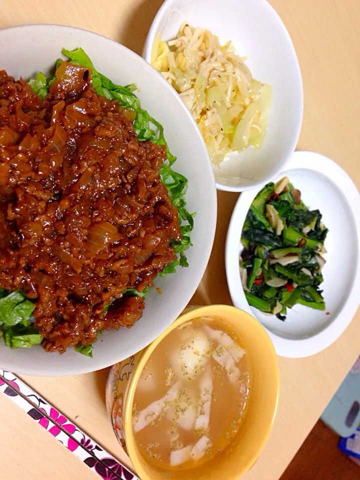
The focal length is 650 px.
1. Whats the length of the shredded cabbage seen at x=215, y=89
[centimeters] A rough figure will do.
About 10 cm.
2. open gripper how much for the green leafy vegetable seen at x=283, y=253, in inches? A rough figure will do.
Approximately 2 in.
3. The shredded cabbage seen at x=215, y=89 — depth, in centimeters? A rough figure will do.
Somewhere near 41 cm.
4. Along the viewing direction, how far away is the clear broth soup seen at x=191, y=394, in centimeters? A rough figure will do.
It's 41 cm away.
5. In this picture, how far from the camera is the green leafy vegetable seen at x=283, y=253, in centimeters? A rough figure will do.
I'd say 46 cm.
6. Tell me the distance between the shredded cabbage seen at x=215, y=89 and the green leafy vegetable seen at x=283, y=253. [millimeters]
About 127 mm, straight-line.
